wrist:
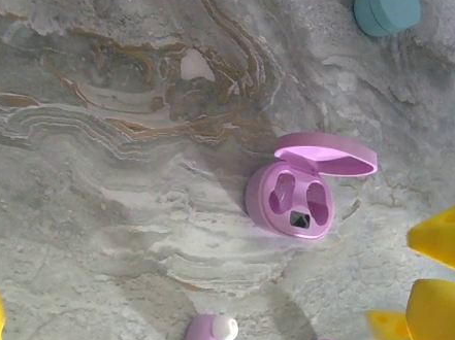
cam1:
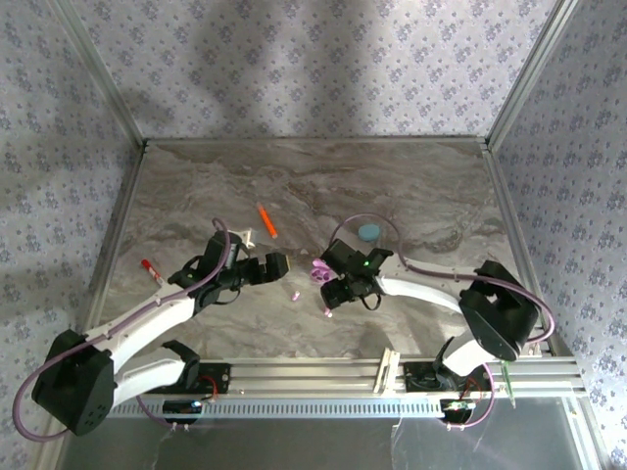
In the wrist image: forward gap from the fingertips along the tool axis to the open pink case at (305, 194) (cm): 13
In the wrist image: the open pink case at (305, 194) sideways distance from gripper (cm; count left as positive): -6
